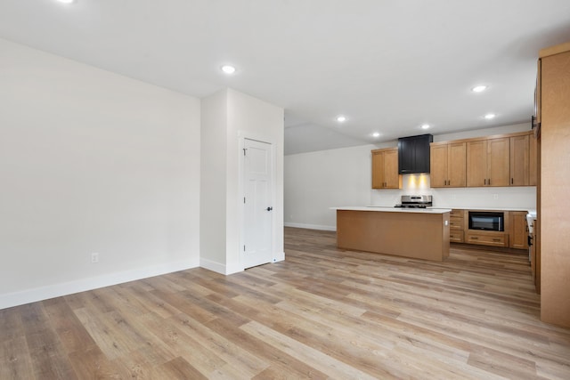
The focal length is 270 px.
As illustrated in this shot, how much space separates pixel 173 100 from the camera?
13.6 feet

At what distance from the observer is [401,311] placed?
2715 mm

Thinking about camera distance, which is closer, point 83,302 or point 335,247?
point 83,302

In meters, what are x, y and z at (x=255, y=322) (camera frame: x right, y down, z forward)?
(-0.27, 1.22, 2.49)

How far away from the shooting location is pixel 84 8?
2.32 meters

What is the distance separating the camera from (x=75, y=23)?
253 cm

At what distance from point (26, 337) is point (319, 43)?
3.74 meters

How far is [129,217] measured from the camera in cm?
367

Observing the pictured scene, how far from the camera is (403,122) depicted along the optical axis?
5809 mm

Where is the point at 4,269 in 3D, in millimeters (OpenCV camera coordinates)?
(-2873, 813, 2779)

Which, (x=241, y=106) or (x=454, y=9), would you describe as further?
(x=241, y=106)

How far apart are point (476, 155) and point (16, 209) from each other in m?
7.94

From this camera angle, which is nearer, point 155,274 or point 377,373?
point 377,373

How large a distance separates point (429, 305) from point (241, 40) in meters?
3.40

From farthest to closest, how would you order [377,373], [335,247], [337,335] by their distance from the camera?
[335,247], [337,335], [377,373]

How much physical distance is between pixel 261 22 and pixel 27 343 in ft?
10.9

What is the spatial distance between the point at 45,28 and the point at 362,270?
4747 mm

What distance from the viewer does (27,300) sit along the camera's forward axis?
289 cm

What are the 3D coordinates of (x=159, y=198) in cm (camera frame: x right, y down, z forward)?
(-184, 13, 398)

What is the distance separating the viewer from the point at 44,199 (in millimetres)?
3014

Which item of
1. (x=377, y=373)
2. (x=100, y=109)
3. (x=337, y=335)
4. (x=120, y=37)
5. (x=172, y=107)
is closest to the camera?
(x=377, y=373)

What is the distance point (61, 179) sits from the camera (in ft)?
10.3

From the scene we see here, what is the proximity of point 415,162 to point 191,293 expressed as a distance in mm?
6084
